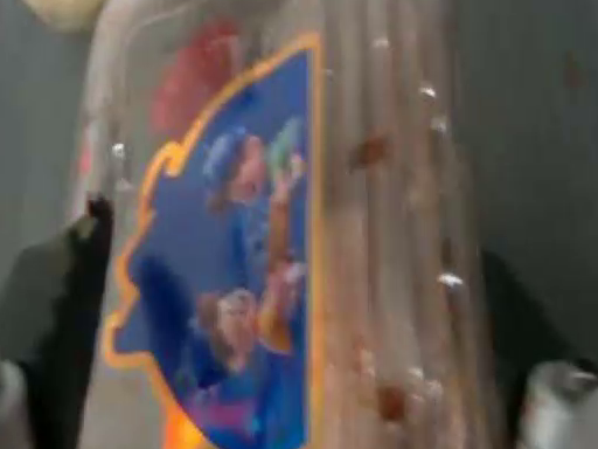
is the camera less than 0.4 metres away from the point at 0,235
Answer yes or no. yes
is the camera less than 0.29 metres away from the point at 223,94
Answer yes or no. yes
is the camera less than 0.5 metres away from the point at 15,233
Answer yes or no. yes
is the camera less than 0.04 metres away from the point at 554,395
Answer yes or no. no
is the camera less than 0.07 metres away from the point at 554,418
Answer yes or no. no
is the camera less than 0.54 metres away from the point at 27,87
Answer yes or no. yes
